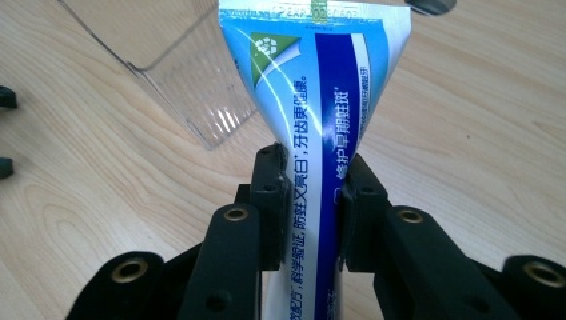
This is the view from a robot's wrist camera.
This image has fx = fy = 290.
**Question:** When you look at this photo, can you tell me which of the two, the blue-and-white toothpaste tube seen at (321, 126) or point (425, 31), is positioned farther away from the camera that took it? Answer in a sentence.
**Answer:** Point (425, 31) is farther.

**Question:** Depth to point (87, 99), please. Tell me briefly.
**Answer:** 28.2 cm, roughly.

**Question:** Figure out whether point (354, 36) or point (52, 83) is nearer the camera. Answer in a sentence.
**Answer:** The nearer one is point (354, 36).

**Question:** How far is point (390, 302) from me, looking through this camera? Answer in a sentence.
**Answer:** The camera is 6.9 cm from point (390, 302).

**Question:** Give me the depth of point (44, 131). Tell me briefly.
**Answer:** Close to 27.1 cm.

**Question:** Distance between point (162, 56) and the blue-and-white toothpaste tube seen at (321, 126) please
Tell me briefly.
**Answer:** Around 10.7 cm, point to point.

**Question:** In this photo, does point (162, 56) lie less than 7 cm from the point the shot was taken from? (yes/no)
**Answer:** no

